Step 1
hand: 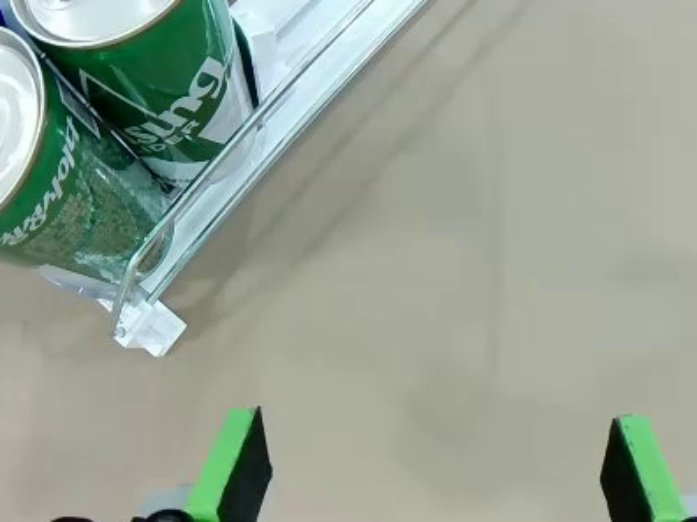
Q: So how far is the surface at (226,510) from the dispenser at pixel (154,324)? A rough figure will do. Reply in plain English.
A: I'd say 16 centimetres.
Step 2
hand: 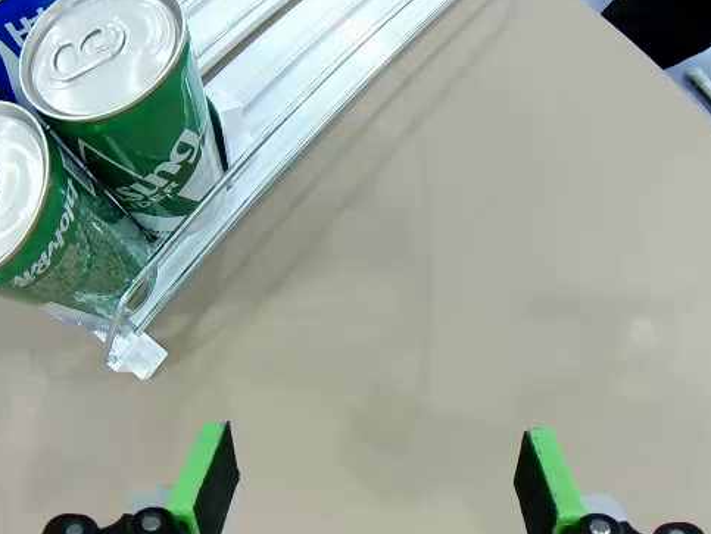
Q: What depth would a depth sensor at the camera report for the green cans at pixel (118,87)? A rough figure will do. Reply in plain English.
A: Around 13 centimetres.
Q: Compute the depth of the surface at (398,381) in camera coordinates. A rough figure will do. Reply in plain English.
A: The surface at (398,381) sits about 27 centimetres away.
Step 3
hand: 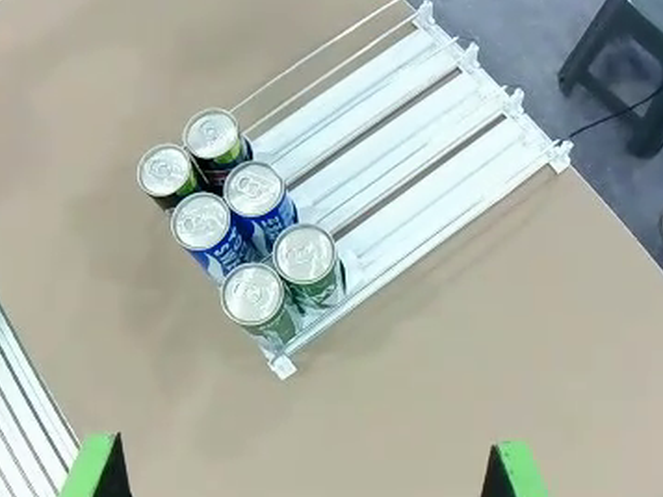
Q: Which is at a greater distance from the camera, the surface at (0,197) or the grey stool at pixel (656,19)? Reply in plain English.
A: The grey stool at pixel (656,19) is the more distant one.
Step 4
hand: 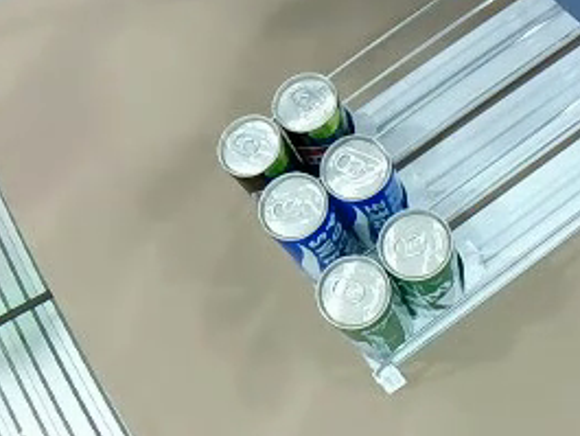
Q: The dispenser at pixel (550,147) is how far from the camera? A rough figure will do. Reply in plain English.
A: Looks like 67 centimetres.
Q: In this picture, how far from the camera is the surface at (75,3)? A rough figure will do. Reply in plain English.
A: Roughly 89 centimetres from the viewpoint.
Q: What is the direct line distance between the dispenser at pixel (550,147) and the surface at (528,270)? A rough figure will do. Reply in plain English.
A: Approximately 11 centimetres.
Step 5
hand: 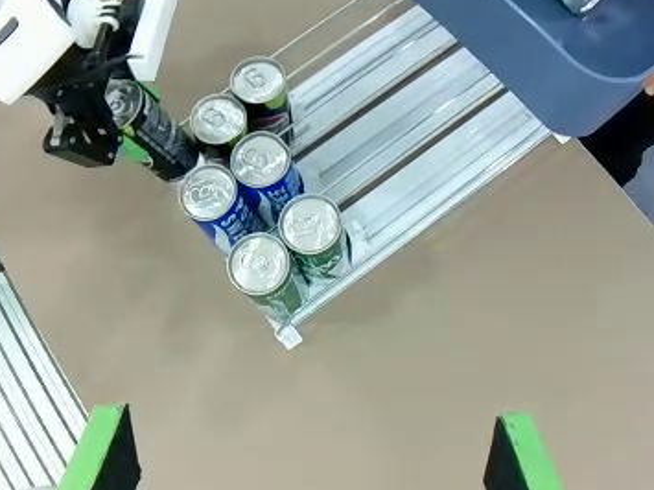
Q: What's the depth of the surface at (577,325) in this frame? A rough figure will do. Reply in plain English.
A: The camera is 63 centimetres from the surface at (577,325).
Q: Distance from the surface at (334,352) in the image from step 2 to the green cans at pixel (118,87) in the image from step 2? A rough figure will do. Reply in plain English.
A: Estimated: 17 centimetres.
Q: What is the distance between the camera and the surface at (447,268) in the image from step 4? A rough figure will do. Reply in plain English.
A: 54 centimetres from the camera.
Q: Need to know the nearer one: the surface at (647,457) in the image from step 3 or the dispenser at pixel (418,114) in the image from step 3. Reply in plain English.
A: The surface at (647,457) in the image from step 3 sits closer.
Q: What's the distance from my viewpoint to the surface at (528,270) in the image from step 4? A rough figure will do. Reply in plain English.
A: 65 centimetres.
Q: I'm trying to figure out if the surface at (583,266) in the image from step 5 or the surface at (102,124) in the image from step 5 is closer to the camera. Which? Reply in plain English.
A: The surface at (102,124) in the image from step 5.
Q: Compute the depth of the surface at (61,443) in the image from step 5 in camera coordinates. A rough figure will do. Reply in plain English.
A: Close to 79 centimetres.
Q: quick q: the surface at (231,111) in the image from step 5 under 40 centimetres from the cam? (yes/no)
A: No
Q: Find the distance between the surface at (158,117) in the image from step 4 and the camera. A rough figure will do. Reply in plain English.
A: The depth is 80 centimetres.
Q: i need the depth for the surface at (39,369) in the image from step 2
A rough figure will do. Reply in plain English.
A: I'd estimate 24 centimetres.
